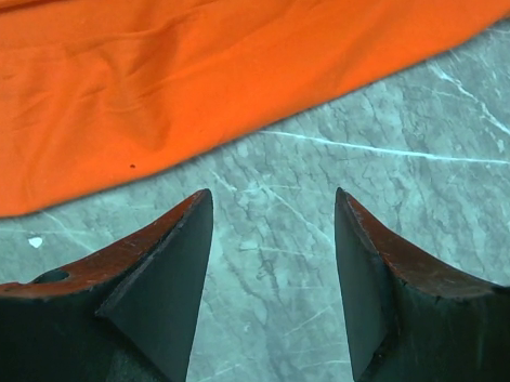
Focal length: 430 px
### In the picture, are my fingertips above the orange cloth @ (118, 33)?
No.

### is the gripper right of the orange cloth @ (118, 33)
yes

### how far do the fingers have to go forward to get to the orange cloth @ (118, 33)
14.1 centimetres more.

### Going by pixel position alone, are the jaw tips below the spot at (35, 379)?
No.

